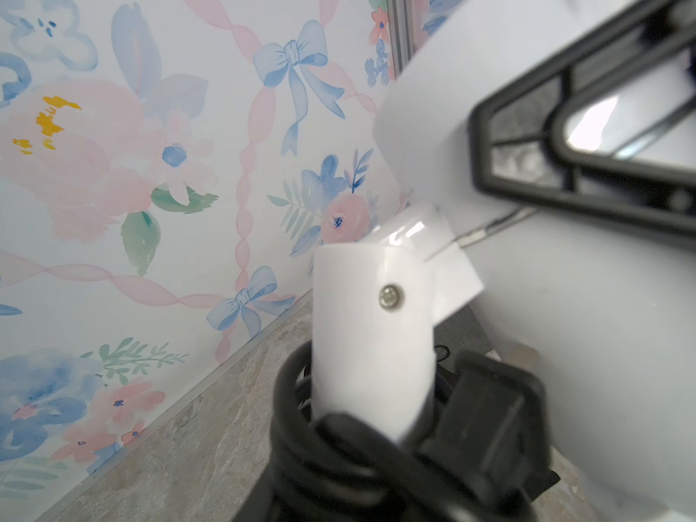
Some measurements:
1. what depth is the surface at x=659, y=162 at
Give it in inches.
1.9 inches
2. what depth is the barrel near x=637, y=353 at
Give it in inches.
2.3 inches
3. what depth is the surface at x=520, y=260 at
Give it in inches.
2.7 inches
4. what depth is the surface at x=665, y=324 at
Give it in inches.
2.2 inches
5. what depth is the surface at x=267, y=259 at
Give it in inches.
22.9 inches
